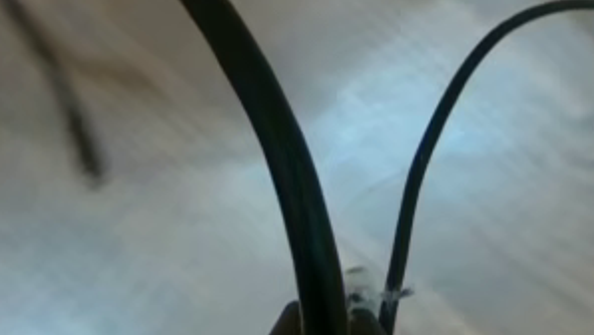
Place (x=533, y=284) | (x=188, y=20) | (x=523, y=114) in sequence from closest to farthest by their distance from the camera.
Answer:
(x=188, y=20) < (x=523, y=114) < (x=533, y=284)

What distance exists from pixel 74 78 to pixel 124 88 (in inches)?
0.86

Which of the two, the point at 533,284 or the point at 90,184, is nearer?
the point at 90,184

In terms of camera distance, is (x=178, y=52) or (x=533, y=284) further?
(x=533, y=284)

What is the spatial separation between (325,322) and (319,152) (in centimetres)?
22.5

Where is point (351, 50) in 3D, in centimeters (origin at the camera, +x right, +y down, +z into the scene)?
(2.6, -5.5, 29.9)

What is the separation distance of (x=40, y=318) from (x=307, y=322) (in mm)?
263

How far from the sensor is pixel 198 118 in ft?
0.99

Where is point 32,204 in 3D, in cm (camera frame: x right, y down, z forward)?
(-11.9, 1.6, 30.3)

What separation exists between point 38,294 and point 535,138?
24.8 centimetres

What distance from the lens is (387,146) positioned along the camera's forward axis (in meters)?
0.31

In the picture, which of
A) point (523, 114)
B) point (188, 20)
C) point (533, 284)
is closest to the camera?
point (188, 20)

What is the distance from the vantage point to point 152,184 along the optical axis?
305 mm

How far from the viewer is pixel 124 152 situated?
0.30 meters

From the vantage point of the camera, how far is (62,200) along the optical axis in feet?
1.00

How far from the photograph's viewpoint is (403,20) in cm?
29.7

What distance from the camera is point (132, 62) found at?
0.960 feet

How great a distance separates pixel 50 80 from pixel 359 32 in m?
0.14

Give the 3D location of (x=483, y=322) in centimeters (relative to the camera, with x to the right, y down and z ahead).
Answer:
(9.6, 7.9, 33.5)

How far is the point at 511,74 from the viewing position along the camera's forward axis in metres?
0.31

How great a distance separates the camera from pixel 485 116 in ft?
1.02

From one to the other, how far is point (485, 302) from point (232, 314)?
128 millimetres
